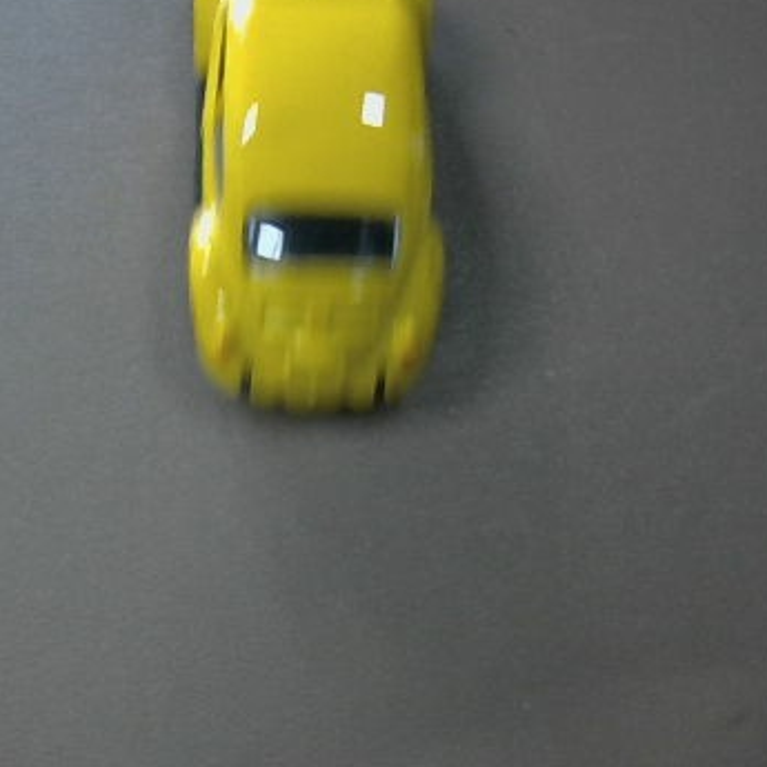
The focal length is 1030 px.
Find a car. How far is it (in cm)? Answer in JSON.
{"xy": [316, 238], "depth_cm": 17.6}
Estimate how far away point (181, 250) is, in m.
0.205
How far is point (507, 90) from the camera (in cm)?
22.2
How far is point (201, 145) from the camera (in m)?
0.210
